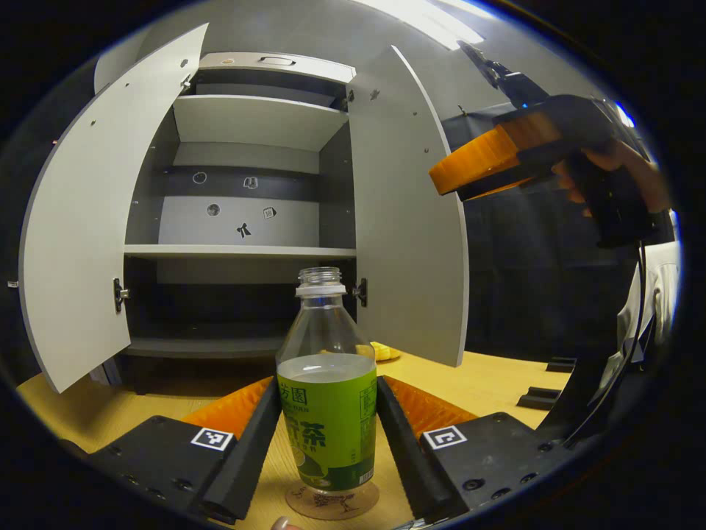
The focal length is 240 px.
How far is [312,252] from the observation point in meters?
0.445

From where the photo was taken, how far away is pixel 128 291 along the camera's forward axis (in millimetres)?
270

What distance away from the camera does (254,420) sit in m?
0.081

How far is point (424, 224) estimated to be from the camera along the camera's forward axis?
1.102 ft

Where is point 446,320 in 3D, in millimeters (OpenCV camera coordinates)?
(131, 86, 301)

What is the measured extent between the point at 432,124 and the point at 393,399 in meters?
0.397

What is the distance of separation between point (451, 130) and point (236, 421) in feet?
4.915

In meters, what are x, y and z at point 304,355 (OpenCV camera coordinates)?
(-0.025, 0.055, 0.115)

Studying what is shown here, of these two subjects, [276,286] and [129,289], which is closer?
[129,289]

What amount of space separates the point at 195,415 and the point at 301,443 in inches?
2.61

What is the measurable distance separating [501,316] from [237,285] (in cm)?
105.5

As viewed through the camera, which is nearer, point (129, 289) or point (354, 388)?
point (354, 388)

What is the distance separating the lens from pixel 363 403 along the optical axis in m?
0.109

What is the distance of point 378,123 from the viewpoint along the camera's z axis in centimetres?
41.8

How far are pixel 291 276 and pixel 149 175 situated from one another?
51.7 centimetres

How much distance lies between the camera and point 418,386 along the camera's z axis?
18.17 inches

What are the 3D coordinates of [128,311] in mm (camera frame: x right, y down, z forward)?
(-422, 101, 285)

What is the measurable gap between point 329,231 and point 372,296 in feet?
0.966

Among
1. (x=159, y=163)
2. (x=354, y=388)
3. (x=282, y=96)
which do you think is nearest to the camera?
(x=354, y=388)

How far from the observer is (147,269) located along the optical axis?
0.416 meters

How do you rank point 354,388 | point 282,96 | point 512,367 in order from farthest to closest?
point 282,96 > point 512,367 > point 354,388

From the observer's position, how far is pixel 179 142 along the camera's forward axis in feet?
1.667

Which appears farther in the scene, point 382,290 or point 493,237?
point 493,237
